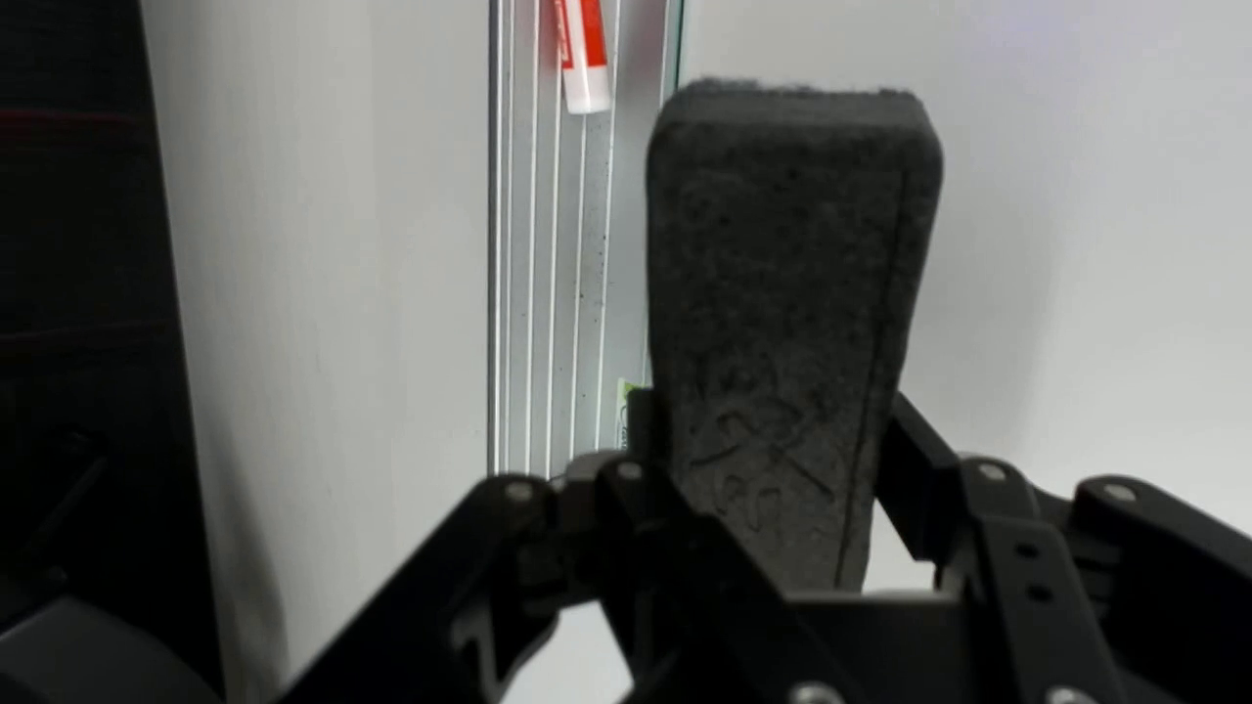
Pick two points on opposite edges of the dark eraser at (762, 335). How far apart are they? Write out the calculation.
True span ≈ 4.7 cm
Endpoints: (650, 329), (906, 344)
Span in pixels = sqrt((906 - 650)^2 + (344 - 329)^2) = 256 px
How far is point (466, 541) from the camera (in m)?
0.104
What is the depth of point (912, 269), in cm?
12.4
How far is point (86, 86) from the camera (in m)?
1.038
